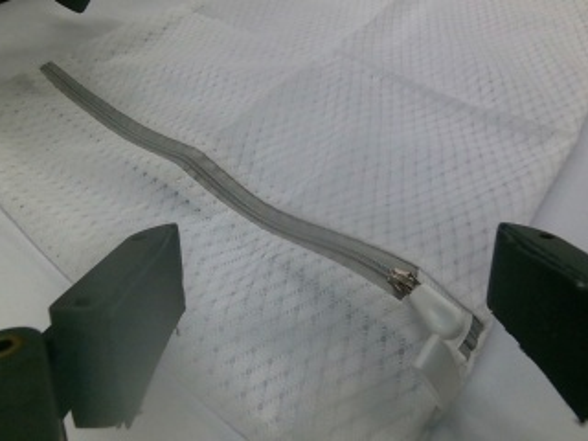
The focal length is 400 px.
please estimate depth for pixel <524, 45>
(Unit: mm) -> 248 mm from the camera.
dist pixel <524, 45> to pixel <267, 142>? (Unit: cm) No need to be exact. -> About 18 cm.
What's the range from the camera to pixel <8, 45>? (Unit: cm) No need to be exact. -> 29 cm, roughly.
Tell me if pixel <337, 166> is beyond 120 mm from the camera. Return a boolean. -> true
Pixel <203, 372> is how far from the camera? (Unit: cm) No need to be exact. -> 14 cm, roughly.
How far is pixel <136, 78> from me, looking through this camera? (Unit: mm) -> The depth is 248 mm.
